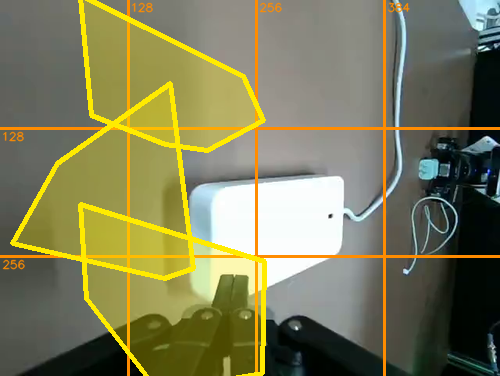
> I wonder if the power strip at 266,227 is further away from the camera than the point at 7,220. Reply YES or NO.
YES
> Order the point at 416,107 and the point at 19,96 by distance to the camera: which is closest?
point at 19,96
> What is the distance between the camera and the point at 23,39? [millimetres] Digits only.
141
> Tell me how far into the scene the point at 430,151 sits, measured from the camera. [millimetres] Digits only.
702
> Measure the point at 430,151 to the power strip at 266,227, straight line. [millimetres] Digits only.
624
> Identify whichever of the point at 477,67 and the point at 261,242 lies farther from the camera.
point at 477,67
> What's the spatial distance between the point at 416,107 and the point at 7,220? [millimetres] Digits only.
660
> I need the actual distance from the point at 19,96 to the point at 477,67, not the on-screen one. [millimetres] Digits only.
1322
